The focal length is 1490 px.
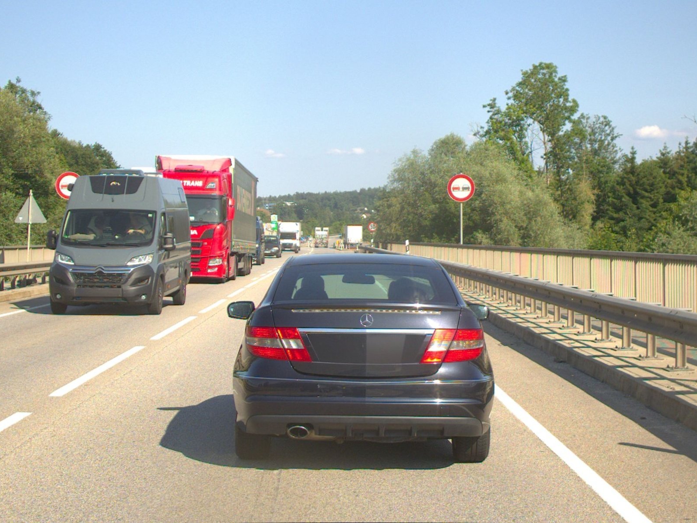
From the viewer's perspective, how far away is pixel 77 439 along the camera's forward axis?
11059 mm

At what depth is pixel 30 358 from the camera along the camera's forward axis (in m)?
17.8

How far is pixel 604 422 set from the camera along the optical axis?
12.3 meters

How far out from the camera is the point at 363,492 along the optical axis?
8.83 meters

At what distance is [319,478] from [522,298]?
20.4 m

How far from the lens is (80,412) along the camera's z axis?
12.7 m

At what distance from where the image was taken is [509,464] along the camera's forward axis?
392 inches

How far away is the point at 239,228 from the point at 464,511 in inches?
1531

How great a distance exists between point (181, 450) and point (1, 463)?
1.27 m

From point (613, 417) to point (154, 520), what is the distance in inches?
225

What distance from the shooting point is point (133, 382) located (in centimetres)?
1526

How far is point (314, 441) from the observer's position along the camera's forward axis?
873cm

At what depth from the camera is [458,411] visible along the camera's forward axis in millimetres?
8647

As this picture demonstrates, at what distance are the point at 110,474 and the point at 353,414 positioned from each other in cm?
201

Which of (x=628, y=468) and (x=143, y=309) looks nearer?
(x=628, y=468)

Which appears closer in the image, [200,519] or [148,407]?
[200,519]

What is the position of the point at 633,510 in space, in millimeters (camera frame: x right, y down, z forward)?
(1595, 1385, 8370)

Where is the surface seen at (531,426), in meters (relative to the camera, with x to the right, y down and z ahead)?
(1.47, 1.32, 12.01)

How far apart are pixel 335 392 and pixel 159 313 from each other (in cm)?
1963

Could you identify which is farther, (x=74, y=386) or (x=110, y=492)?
(x=74, y=386)

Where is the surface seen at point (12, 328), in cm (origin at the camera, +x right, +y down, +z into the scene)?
(-529, 104, 2351)

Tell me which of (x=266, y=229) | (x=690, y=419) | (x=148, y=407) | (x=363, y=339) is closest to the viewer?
(x=363, y=339)

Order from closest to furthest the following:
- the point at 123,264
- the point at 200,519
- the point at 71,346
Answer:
the point at 200,519 < the point at 71,346 < the point at 123,264
